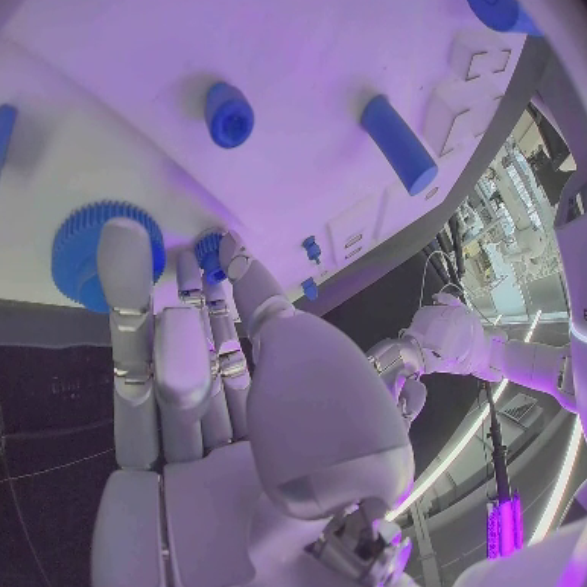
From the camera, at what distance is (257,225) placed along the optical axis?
125mm

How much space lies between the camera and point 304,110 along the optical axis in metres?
0.069

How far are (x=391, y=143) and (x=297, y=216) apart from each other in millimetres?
82

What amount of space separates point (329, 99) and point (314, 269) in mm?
211

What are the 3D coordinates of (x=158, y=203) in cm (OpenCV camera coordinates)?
(-6.2, -3.6, 8.0)

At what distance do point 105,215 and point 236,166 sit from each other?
5.7cm

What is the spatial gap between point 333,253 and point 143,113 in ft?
0.745

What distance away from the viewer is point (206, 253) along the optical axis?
0.372 ft

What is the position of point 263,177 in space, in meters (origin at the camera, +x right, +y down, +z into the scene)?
(-0.013, -0.044, 0.091)

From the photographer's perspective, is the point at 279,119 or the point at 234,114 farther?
the point at 279,119

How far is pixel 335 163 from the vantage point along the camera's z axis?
0.354 ft

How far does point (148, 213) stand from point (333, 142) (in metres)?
0.094

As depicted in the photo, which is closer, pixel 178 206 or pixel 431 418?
pixel 178 206

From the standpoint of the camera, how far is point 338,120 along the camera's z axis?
81 mm

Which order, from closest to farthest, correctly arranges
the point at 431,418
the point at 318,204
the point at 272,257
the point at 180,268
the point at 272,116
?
the point at 272,116, the point at 180,268, the point at 318,204, the point at 272,257, the point at 431,418

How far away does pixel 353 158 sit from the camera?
0.364 ft

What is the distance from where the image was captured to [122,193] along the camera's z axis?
6.4 cm

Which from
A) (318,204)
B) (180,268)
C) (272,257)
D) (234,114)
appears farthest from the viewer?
(272,257)

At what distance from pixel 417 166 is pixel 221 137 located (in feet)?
0.241

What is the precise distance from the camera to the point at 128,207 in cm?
6.9

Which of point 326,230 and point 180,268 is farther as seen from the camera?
point 326,230

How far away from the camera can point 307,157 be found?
9.4 centimetres

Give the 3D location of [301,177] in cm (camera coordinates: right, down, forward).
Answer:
(0.5, -5.1, 10.7)
